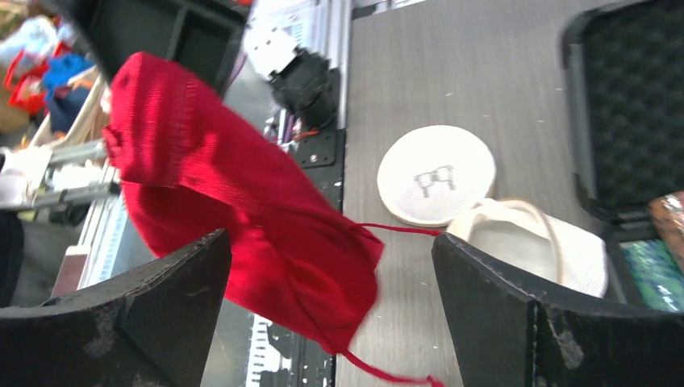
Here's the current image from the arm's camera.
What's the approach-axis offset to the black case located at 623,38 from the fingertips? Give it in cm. Around 24.7 cm forward.
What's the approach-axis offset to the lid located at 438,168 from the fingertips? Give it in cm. Around 27.5 cm forward.
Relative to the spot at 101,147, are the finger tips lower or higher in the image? The finger tips are lower in the image.
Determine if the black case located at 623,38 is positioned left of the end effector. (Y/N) N
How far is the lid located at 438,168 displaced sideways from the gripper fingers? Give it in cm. 15.0 cm right to line up with the lid located at 438,168.
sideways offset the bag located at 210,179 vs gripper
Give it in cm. About 3.5 cm left, I think.
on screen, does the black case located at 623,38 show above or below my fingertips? In the photo, the black case located at 623,38 is above the fingertips.
